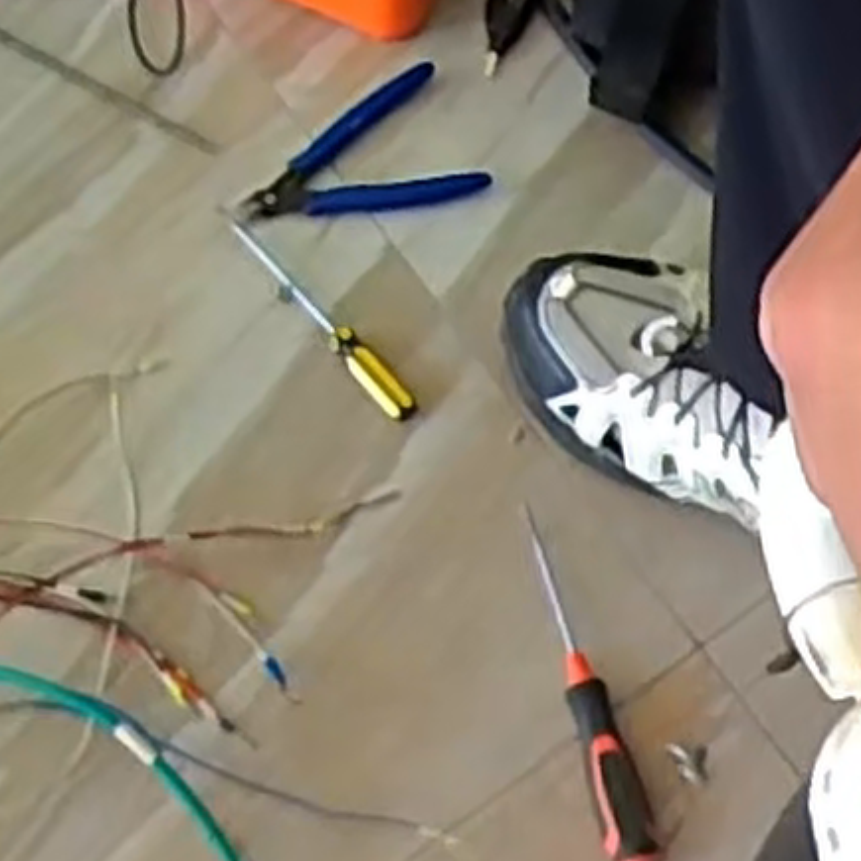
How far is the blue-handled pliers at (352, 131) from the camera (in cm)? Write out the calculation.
Opposite edges: (241, 211), (491, 178)
Real size across the line of sight ≈ 12.7 cm
Size in the image = √((491 − 241)² + (211 − 178)²) = 252 px
Focal length ≈ 1550 px
Depth = focal length × real size / size in the image = 1550 × 12.7 / 252 = 78.1 cm
